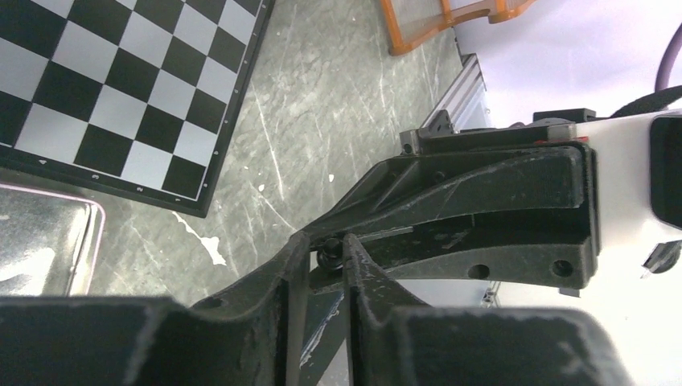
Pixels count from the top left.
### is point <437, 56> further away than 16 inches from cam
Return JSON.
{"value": true}

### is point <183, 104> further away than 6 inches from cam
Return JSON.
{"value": true}

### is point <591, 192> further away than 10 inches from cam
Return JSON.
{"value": false}

